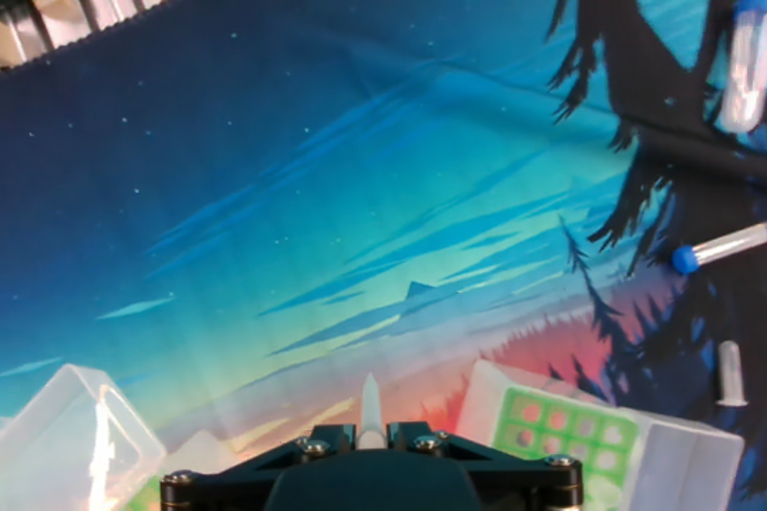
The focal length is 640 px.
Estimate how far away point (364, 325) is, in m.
0.537
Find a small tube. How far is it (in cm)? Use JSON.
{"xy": [730, 356], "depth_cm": 53.9}
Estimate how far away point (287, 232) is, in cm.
53.4
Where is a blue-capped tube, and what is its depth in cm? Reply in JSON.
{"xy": [762, 20], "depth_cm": 51.5}
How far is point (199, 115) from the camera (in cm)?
53.0
